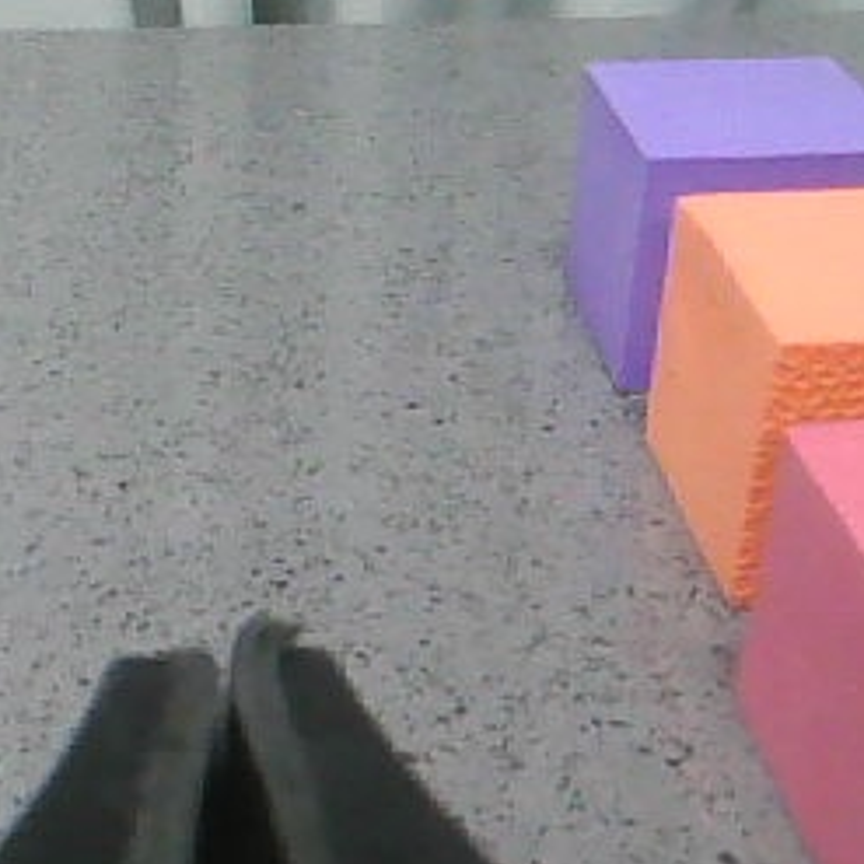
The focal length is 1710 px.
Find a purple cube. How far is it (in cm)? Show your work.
Position in the image: (669, 127)
Edge pixels: (570, 263), (833, 60)
Span in pixels = √((833 − 570)² + (263 − 60)²) = 332 px
True span ≈ 7.8 cm
Distance = focal length × true span / span in pixels = 1710 × 7.8 / 332 = 40.2 cm
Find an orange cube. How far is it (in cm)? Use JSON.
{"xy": [830, 302], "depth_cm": 31.2}
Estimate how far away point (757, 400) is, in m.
0.313
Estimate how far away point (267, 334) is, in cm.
42.8
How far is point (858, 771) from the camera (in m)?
0.254
